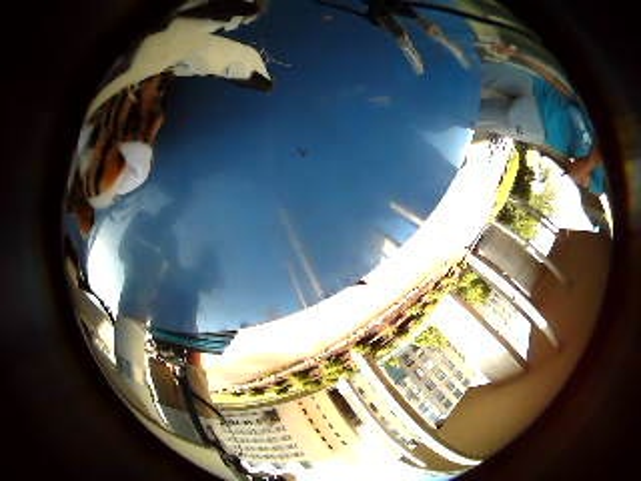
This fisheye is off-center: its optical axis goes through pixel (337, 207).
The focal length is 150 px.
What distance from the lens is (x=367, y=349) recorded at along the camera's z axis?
328.5cm

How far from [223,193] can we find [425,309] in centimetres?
584.3

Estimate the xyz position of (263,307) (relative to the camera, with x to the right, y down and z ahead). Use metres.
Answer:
(-0.111, 0.136, 0.206)

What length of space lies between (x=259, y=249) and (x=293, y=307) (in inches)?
6.04

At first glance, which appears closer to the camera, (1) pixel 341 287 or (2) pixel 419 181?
(2) pixel 419 181

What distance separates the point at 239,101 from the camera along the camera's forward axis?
79 millimetres

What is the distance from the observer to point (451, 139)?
0.699 ft

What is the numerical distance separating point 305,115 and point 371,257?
0.245 m

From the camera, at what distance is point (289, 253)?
17.6 centimetres

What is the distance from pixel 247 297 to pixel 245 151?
0.614ft

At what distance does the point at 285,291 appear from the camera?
209 mm

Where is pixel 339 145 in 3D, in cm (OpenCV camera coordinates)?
(0.6, -7.4, 13.5)

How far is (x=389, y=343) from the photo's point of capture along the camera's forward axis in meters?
3.549

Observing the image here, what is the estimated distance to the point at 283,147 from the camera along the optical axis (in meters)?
0.113

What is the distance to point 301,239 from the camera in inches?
6.82

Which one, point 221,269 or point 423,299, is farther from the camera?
point 423,299

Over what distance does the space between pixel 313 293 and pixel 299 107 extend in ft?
0.860

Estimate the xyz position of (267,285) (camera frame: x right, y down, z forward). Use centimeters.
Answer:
(-9.0, 8.7, 18.5)

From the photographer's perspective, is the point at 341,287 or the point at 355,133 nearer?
the point at 355,133

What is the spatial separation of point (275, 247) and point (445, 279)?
594.7cm

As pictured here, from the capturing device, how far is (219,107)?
7.4cm

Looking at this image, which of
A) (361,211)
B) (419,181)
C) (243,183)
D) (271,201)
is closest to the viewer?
(243,183)

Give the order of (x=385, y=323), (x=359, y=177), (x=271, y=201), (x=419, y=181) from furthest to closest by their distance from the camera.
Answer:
(x=385, y=323) > (x=419, y=181) > (x=359, y=177) > (x=271, y=201)
